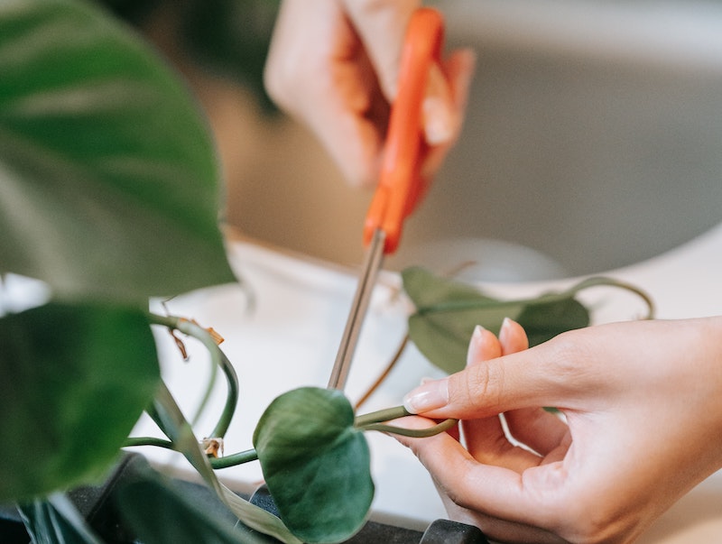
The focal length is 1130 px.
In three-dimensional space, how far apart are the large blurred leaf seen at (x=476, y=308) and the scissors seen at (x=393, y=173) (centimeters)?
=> 8.0cm
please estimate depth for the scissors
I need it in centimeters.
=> 45.9cm
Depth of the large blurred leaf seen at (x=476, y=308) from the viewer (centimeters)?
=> 40.6cm
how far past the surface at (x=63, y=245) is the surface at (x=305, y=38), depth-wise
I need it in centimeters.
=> 30.8cm
